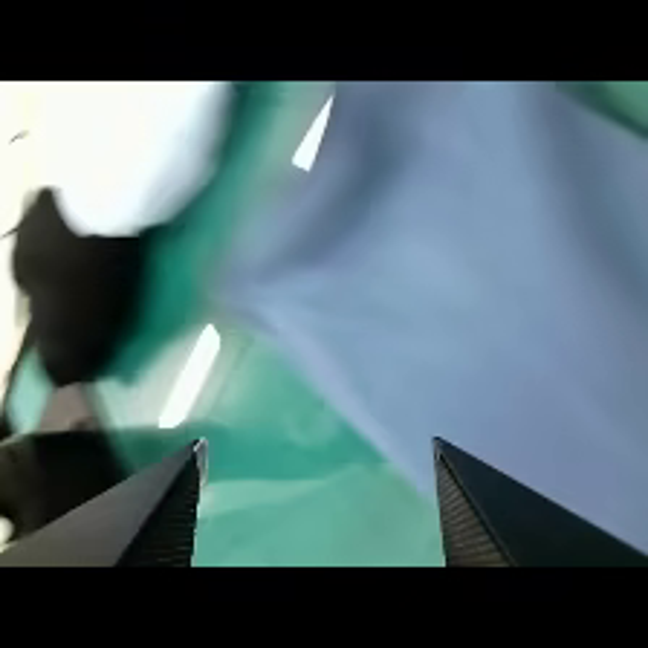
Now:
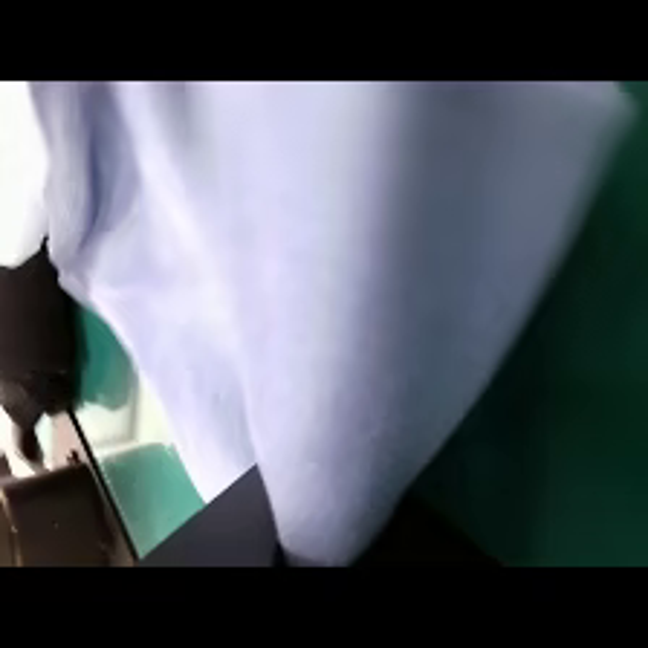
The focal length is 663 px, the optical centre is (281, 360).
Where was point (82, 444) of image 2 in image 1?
[99, 413]
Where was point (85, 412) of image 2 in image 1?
[116, 383]
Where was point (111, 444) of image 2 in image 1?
[151, 411]
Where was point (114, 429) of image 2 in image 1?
[161, 398]
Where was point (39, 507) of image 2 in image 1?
[62, 461]
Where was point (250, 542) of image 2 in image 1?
on the gripper
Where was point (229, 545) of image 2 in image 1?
on the gripper
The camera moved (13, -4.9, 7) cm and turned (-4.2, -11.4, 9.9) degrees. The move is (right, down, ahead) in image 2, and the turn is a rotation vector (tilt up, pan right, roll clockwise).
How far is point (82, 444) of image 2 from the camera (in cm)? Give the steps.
Match in image 1: (99, 413)
Lens distortion: small
Corrected for the turn = (99, 413) rotated by (4.2, 11.4, -9.9) degrees = (242, 382)
Parallax in x = 242 − 82 = 160 px
Pixels from centre = 242 − 281 = -39 px
Depth = (focal length × move right − pixels from centre × move ahead) ÷ parallax = (663 × 13 − (-39) × 7) ÷ 160 = (8619 − (-273)) ÷ 160 = 8892 ÷ 160 = 55.6 cm
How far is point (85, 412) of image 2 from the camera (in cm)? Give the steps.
Match in image 1: (116, 383)
Lens distortion: small
Corrected for the turn = (116, 383) rotated by (4.2, 11.4, -9.9) degrees = (253, 351)
Parallax in x = 253 − 85 = 168 px
Pixels from centre = 253 − 281 = -28 px
Depth = (focal length × move right − pixels from centre × move ahead) ÷ parallax = (663 × 13 − (-28) × 7) ÷ 168 = (8619 − (-196)) ÷ 168 = 8815 ÷ 168 = 52.5 cm
